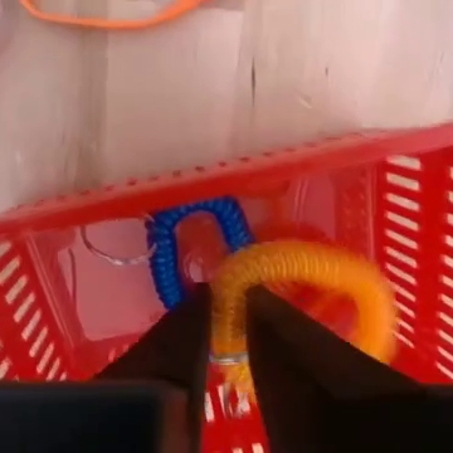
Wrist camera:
> Which half of the photo should I crop off to keep the part of the red tray at 451,189, left or right?
Left
> If the camera were level and pointing due south, would the red tray at 451,189 be toward the west or east?
West
